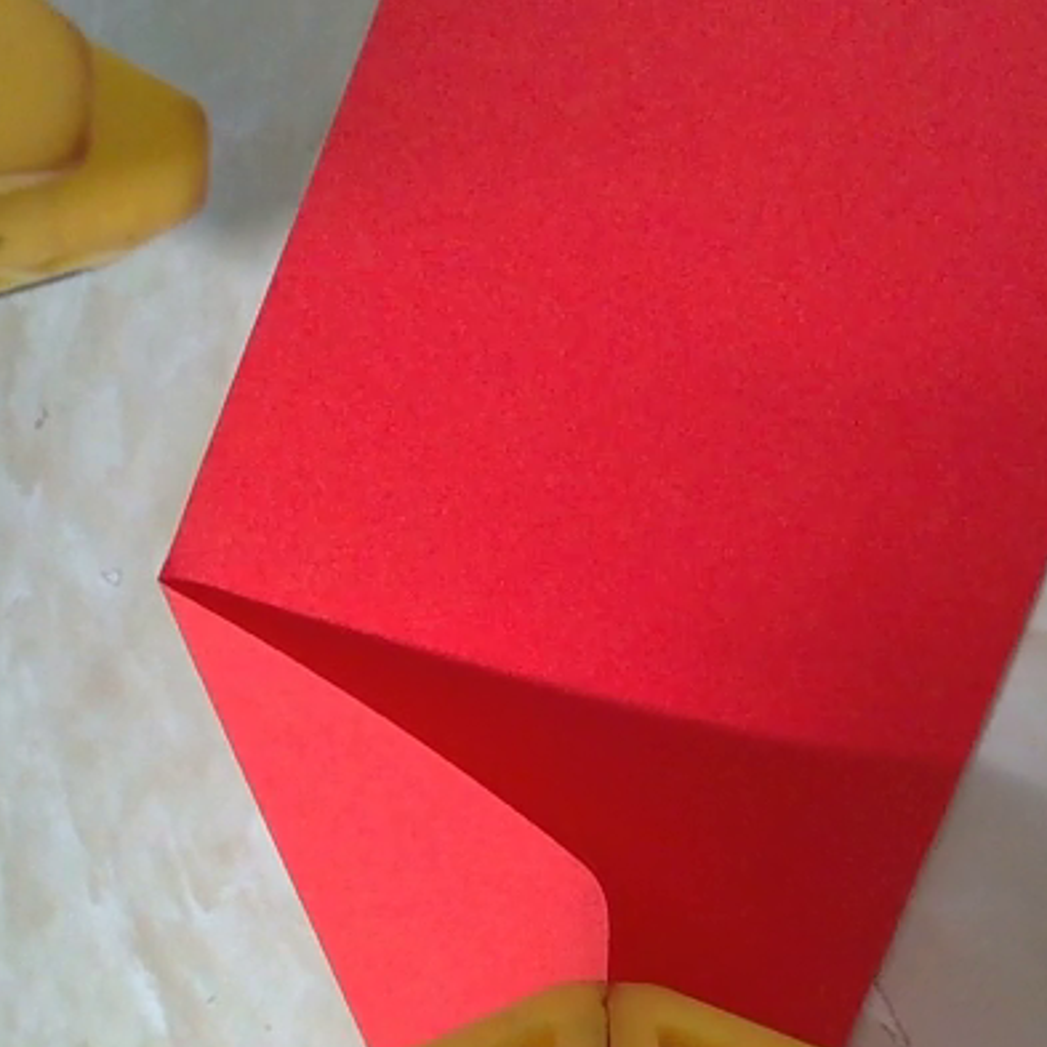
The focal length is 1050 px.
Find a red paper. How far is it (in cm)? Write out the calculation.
Pixel: (699, 329)
Opposite edges: (260, 323), (1025, 620)
Apparent size = √((1025 − 260)² + (620 − 323)²) = 821 px
Actual size ≈ 9.9 cm
Distance from the camera = focal length × actual size / apparent size = 1050 × 9.9 / 821 = 12.7 cm
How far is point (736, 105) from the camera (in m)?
0.125
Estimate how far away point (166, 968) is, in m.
0.198
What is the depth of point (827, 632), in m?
0.121
